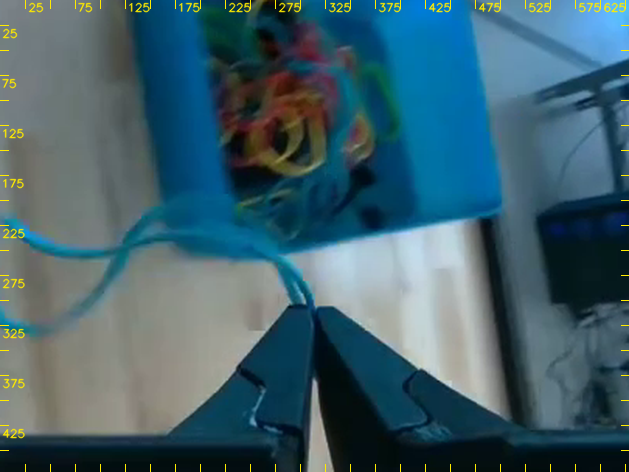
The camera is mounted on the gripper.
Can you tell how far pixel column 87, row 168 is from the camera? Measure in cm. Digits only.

24.3

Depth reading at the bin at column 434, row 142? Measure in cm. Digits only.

41.7

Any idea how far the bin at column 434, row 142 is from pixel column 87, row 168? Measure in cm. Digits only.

27.5

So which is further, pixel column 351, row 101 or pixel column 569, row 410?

pixel column 569, row 410

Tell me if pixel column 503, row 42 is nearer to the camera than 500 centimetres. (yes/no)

Yes.

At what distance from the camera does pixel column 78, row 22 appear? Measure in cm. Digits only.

25.1

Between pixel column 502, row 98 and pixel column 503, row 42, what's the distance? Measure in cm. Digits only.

35.8

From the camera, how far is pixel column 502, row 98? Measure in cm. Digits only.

257.8

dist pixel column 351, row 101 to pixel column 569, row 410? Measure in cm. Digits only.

267.4

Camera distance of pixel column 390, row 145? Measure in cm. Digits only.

42.1

